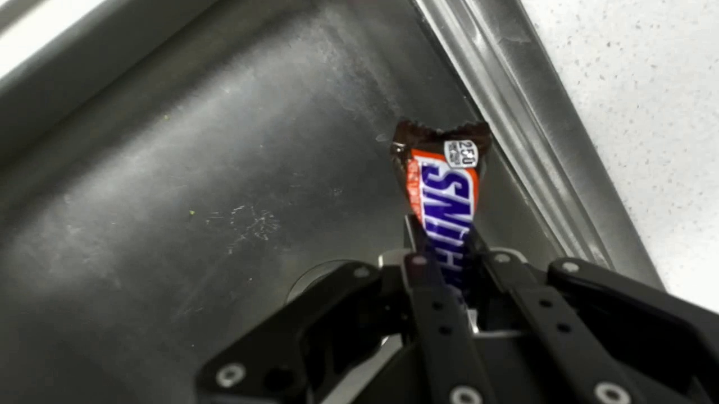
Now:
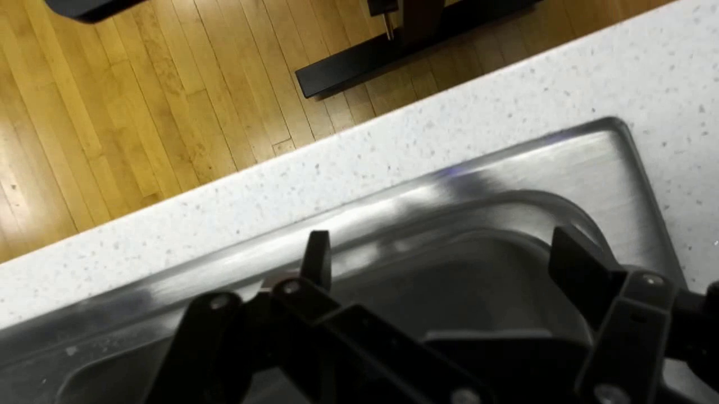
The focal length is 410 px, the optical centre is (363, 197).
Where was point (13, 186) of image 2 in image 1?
out of view
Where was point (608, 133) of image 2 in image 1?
out of view
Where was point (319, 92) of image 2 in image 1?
out of view
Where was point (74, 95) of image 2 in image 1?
out of view
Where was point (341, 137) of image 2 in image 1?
out of view
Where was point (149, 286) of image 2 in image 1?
out of view
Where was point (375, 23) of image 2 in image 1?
out of view
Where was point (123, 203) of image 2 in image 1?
out of view
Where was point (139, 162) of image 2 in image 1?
out of view
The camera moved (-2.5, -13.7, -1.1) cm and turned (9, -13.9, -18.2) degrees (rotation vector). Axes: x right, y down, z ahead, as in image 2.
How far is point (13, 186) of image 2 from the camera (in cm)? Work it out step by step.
Same point in image 1: out of view, so can't triangulate
Depth by eye ≈ 122.9 cm
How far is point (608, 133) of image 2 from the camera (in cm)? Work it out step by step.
Same point in image 1: out of view, so can't triangulate
Depth by eye ≈ 21.4 cm
